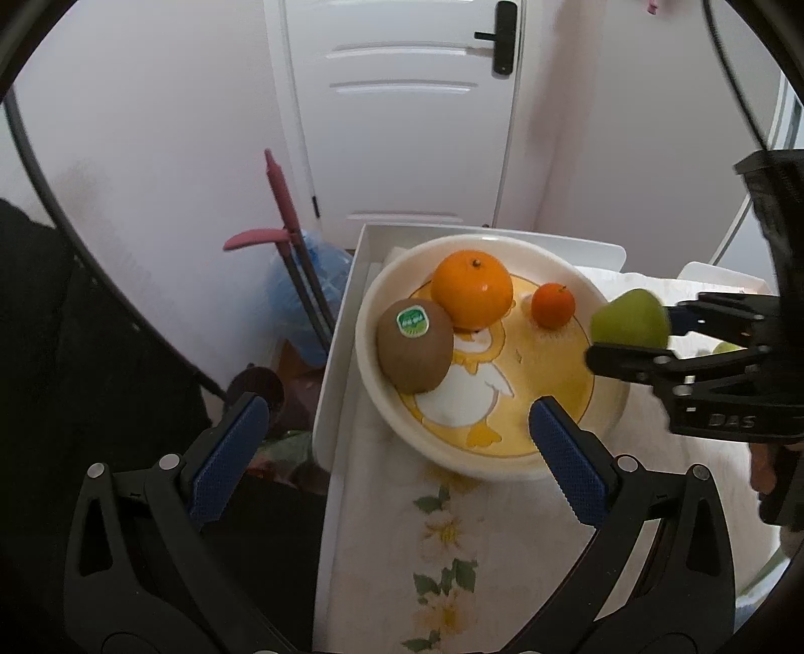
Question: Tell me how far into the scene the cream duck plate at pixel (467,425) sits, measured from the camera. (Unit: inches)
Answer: ~7.2 inches.

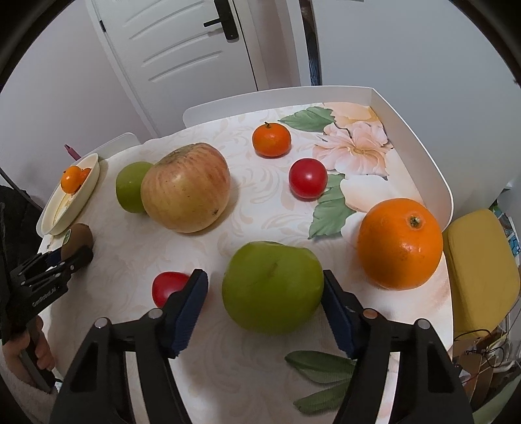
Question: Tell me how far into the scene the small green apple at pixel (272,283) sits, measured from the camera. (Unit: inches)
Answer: ~3.1 inches.

